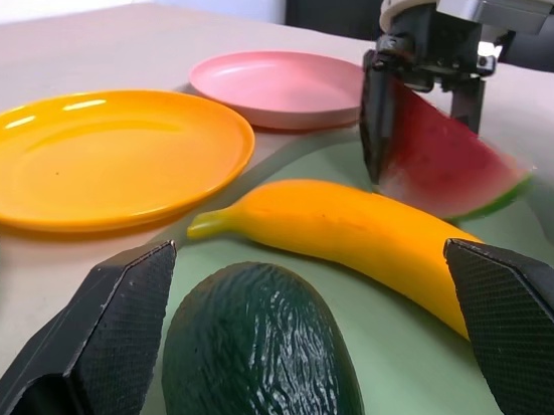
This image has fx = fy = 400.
What's the distance to the surface at (90, 336) from the camera position, in millimetres? Digits only.
Answer:
60
I need to know which is nearer the camera, the avocado at (260, 364) or the surface at (400, 336).
Answer:
avocado at (260, 364)
How much extra depth does the surface at (85, 206) have over the surface at (541, 337), in millimetres? Digits only.
Answer:
162
Say the depth of the surface at (464, 292). Use millimetres. Digits only.
Answer:
92
